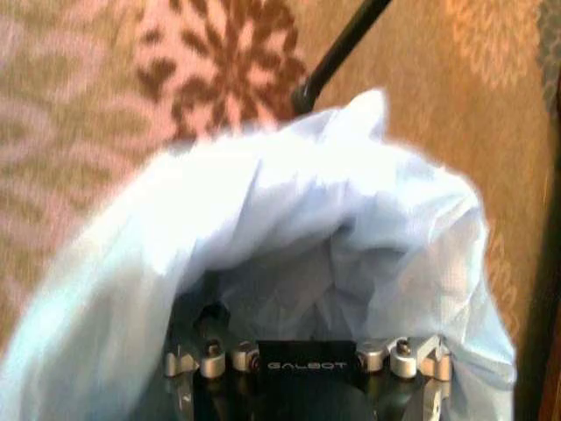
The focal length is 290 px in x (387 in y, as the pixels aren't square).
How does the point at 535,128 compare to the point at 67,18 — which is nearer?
the point at 67,18

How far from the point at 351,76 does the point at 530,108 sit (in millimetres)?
482

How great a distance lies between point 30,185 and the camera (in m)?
0.28

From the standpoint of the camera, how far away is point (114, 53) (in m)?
0.30

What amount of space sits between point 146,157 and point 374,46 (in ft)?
1.19

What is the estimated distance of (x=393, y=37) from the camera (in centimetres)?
47.0

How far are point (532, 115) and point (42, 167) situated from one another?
874 mm

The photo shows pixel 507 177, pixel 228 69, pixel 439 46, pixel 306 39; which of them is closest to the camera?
pixel 228 69

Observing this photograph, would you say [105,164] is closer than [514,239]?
Yes

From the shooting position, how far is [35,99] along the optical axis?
27.7 cm

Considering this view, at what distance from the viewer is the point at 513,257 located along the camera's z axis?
60.5cm

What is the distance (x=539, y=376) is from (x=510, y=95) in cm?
47.5

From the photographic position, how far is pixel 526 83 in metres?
0.62

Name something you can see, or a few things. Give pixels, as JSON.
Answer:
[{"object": "crinkly garbage bag", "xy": [306, 219]}]

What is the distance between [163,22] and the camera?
0.32 m

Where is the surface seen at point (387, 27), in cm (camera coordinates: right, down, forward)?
(17.2, -23.1, 46.4)

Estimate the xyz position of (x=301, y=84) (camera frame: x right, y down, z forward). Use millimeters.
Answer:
(26, -134, 388)

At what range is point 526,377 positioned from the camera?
0.62 m
